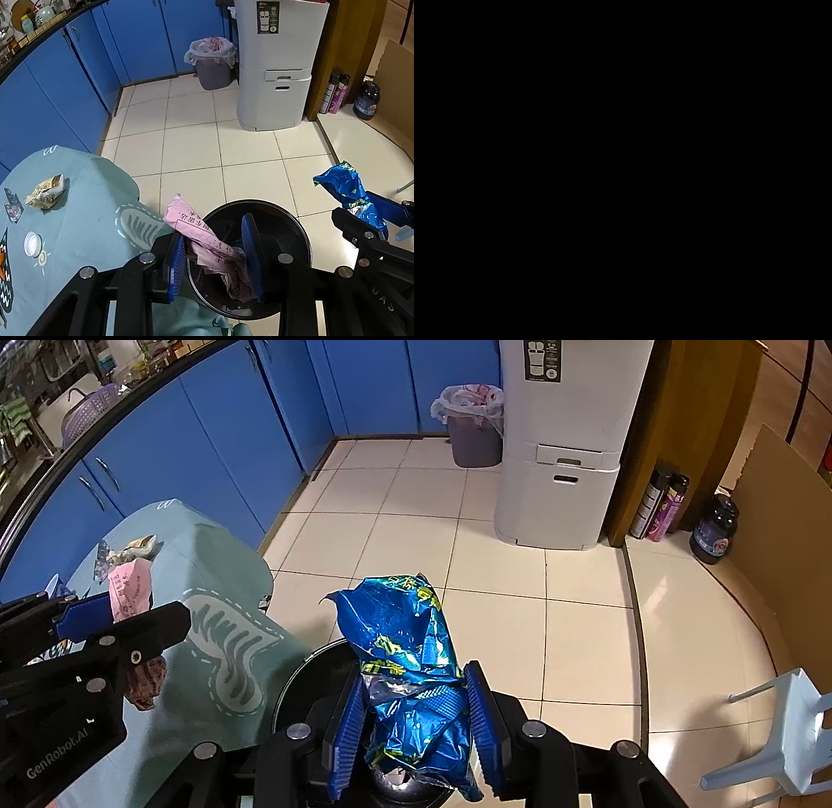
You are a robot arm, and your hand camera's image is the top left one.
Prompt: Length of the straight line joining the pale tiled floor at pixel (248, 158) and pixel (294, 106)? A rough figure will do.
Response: Approx. 14 inches.

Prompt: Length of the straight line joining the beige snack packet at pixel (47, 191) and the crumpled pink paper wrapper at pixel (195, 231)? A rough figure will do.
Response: Approx. 10 inches.

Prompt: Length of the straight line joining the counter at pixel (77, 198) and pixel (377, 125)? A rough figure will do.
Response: Approx. 58 inches.

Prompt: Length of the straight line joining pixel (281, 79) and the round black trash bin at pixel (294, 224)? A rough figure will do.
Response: Approx. 27 inches.

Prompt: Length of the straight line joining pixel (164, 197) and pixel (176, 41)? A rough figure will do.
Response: Approx. 40 inches.

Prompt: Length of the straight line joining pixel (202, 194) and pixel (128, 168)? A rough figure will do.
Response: Approx. 17 inches.

